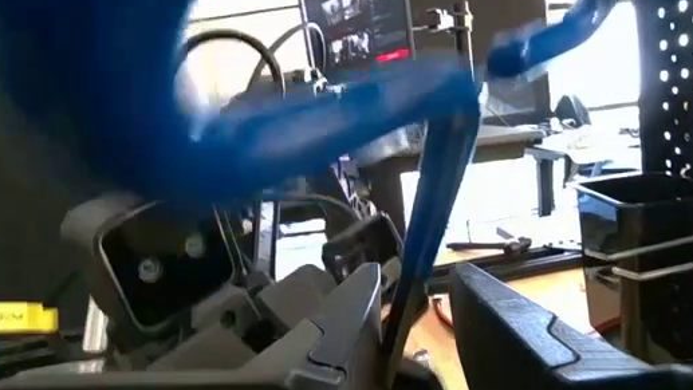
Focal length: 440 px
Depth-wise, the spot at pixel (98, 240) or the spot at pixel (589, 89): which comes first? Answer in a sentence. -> Between the spot at pixel (98, 240) and the spot at pixel (589, 89), the one more in the foreground is the spot at pixel (98, 240).
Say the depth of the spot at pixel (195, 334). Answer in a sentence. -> The range from the camera to the spot at pixel (195, 334) is 149 mm.
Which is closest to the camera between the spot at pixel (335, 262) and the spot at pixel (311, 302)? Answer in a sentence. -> Checking the spot at pixel (335, 262) against the spot at pixel (311, 302), the one with less depth is the spot at pixel (311, 302).
